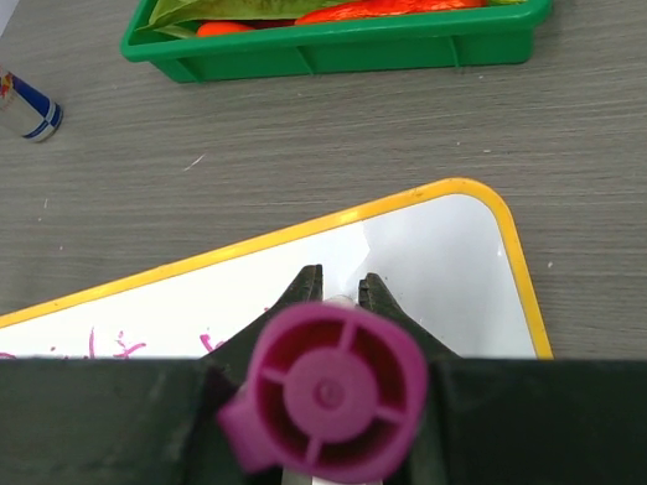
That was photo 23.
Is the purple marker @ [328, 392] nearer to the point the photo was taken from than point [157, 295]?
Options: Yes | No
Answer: Yes
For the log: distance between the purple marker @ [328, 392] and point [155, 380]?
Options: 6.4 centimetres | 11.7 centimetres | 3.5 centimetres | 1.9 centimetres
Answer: 1.9 centimetres
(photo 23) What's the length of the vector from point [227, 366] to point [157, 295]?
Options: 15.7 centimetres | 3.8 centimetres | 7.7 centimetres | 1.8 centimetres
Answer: 15.7 centimetres
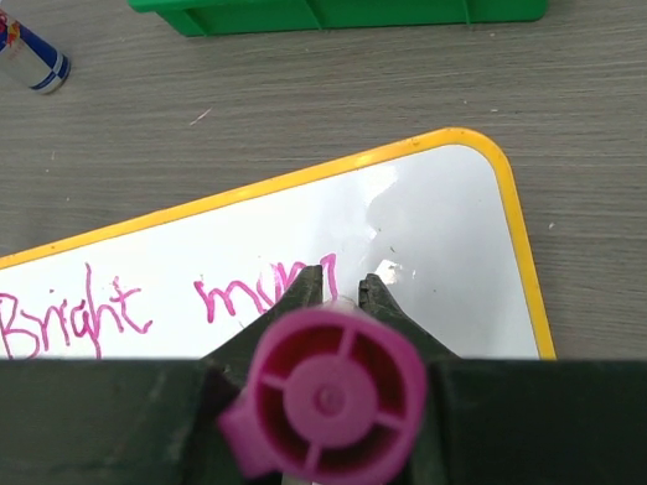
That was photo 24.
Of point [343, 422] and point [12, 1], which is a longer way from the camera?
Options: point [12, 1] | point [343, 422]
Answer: point [12, 1]
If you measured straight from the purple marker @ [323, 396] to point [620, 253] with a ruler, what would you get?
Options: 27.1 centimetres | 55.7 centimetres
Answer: 27.1 centimetres
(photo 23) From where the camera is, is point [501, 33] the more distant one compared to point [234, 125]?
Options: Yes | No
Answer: No
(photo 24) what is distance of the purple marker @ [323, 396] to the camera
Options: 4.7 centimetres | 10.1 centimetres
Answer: 4.7 centimetres
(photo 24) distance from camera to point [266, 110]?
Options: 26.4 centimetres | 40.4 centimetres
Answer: 40.4 centimetres
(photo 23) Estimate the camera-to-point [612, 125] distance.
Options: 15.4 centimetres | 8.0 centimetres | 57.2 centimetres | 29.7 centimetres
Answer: 29.7 centimetres
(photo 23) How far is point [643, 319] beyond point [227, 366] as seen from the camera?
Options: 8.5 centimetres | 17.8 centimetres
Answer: 17.8 centimetres
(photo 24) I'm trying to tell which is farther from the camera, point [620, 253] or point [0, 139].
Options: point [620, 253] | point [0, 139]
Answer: point [0, 139]
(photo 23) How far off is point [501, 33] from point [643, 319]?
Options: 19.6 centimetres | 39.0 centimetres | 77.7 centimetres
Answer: 19.6 centimetres
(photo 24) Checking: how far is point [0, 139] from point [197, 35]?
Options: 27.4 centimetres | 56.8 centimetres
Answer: 27.4 centimetres
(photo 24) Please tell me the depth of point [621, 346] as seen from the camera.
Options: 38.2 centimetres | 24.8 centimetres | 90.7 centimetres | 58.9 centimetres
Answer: 24.8 centimetres
